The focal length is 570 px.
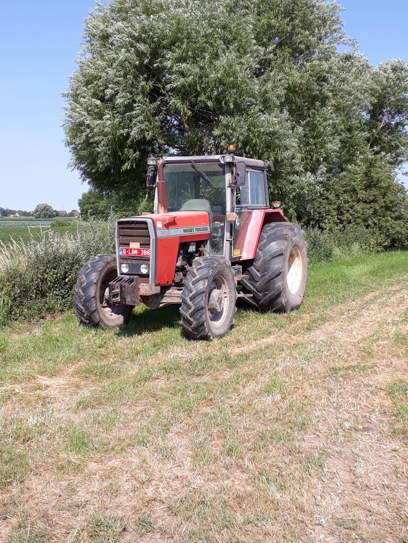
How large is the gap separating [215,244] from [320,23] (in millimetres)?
13977

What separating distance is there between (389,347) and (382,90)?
2371 centimetres

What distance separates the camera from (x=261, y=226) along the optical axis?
30.0 ft

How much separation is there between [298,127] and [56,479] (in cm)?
1560

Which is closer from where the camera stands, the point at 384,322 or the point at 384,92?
the point at 384,322

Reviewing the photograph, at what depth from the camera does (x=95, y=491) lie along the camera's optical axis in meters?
3.69

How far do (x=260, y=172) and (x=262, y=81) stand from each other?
28.0 ft

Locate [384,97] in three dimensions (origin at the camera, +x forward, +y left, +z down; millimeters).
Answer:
(28090, -8907, -8605)

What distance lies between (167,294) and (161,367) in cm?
171

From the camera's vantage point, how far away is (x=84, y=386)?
582 cm

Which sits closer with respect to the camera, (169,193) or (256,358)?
(256,358)

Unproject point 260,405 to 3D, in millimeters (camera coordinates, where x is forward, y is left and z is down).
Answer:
(5100, -506, 1207)

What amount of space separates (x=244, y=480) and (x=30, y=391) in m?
2.80

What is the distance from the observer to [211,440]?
4414 mm

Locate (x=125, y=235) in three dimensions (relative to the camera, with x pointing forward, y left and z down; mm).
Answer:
(7679, 1066, -492)

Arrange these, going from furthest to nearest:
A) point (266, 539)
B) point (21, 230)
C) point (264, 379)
point (21, 230) → point (264, 379) → point (266, 539)

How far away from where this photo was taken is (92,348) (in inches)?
281

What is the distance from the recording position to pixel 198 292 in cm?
712

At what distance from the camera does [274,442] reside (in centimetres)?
431

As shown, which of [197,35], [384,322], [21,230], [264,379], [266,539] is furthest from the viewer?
[21,230]

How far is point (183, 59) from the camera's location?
1501cm

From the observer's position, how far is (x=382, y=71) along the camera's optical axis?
2787 centimetres
